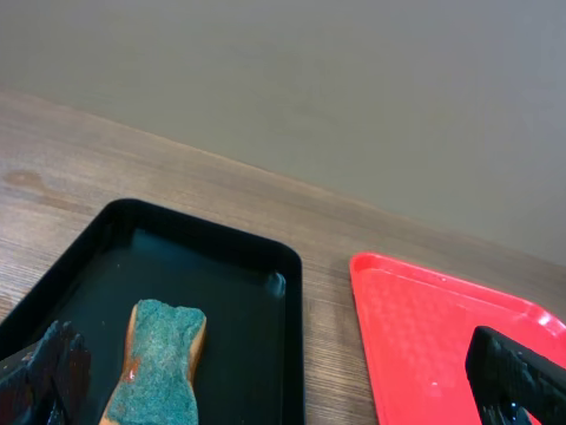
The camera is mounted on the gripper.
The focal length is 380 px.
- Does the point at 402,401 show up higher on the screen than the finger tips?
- No.
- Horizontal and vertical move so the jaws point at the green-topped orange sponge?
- Jog 72 mm left and 120 mm down.
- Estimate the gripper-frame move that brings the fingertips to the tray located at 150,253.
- It's 120 mm left, 119 mm down and 235 mm forward.
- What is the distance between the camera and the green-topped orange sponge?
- The depth is 219 mm.
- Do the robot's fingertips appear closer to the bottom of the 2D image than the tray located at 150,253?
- Yes.
